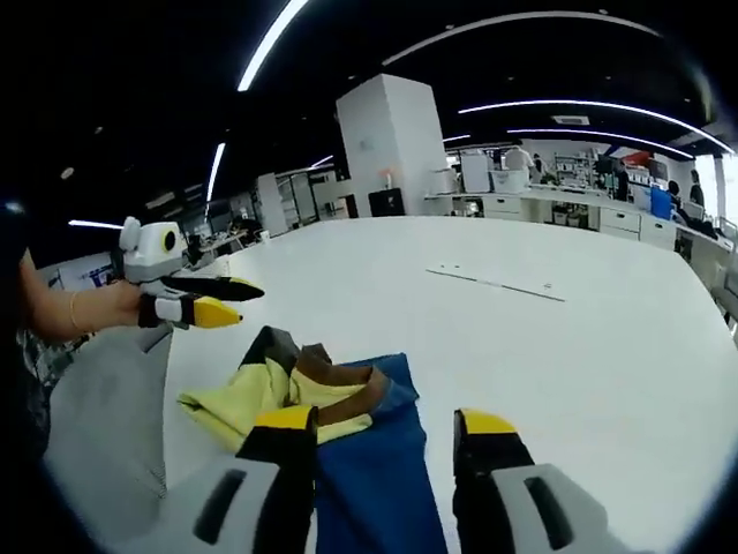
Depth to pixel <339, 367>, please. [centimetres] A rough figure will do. ~21 centimetres.
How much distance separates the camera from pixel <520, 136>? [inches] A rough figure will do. ~186 inches.
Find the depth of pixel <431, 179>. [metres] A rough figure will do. ~2.45 metres.
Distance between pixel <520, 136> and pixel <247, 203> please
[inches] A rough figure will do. ~304 inches.
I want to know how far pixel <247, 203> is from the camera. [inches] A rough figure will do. ~222 inches.
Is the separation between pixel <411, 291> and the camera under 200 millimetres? No.
